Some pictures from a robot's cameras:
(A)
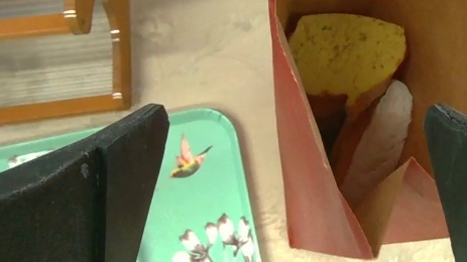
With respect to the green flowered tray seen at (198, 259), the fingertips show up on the right side of the frame.
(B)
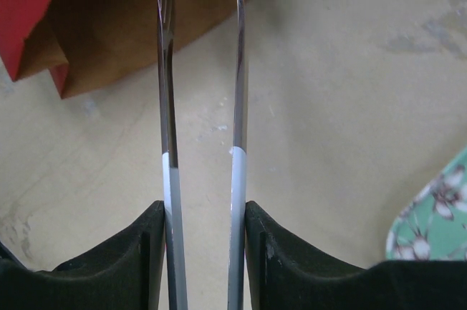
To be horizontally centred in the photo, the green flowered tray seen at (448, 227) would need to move left.
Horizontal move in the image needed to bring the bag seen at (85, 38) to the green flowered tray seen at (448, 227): right.
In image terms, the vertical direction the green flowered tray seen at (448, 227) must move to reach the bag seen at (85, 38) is up.
